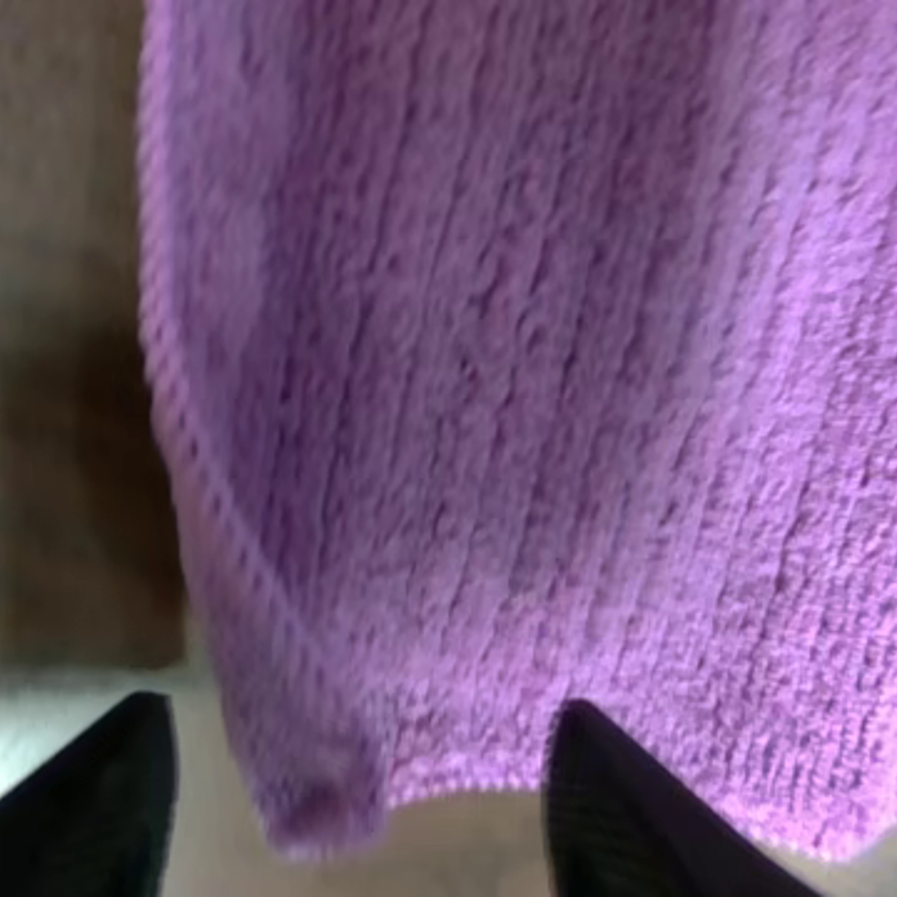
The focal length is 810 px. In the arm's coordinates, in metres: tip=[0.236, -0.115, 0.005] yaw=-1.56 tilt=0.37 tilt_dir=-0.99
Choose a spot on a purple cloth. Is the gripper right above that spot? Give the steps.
Purple cloth: at (644, 295)
Going straight down, the gripper lands at: (348, 734)
Offset right in the image ~ 0.045 m
Offset up in the image ~ 0.050 m
Image right, in the arm's axes = (cos(yaw), sin(yaw)) = (cos(-1.56), sin(-1.56)) = (0.011, -1.000)
Image up, in the arm's axes = (-sin(yaw), cos(yaw)) = (1.000, 0.011)
Move = offset right * image right + offset up * image up = 0.045 * (0.011, -1.000) + 0.050 * (1.000, 0.011) = (0.050, -0.044) m
New position = tip + move = (0.236, -0.115) + (0.050, -0.044) = (0.286, -0.159) m
Distance to move = sqrt(0.050**2 + (-0.044)**2) = 0.067 m
Lined up (within 0.02 m)? 0.067 >= 0.02, so no
